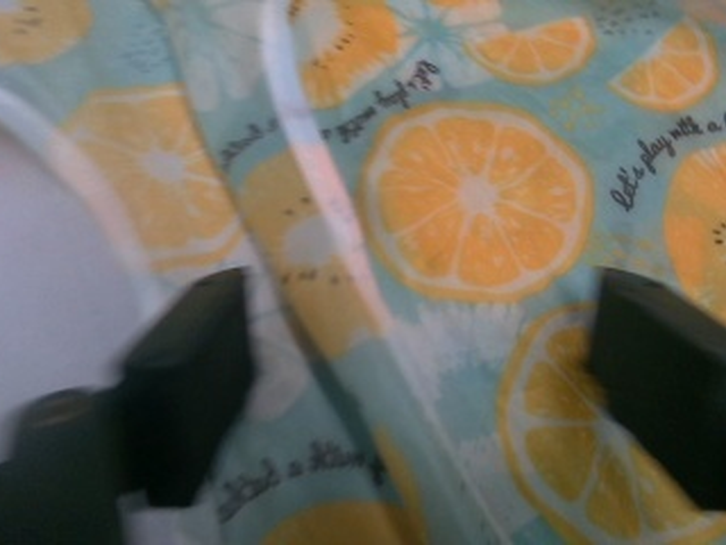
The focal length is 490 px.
Operator: Find any citrus-print fabric. Give the pixel, then the depth in centimetres. If it isn't there, say 'n/a'.
Robot: 475,194, 11 cm
Operator: Find the distance between point 41,103 and point 513,464. No need to be exact.
Robot: 13 cm.
